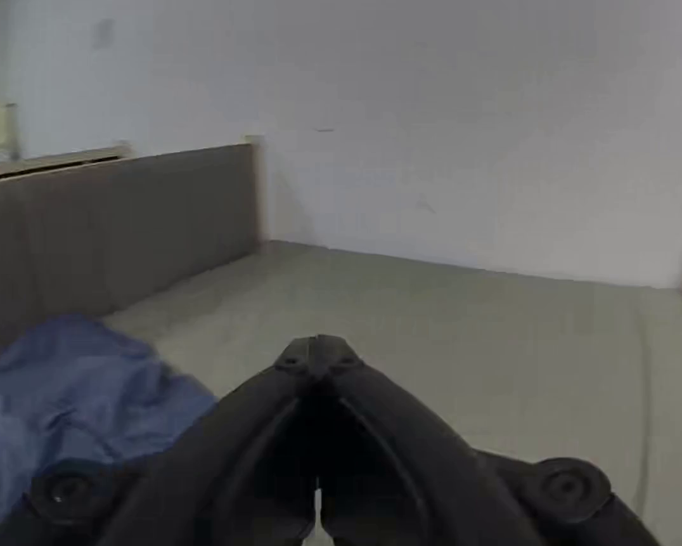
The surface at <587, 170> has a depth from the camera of seventy-nine centimetres.
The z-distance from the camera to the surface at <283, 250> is one hundred twenty centimetres.
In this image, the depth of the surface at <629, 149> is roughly seventy-two centimetres.
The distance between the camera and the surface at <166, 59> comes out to one hundred twenty-two centimetres.
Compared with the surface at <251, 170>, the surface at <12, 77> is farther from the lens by ninety-three centimetres.
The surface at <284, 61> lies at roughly one hundred two centimetres from the camera.
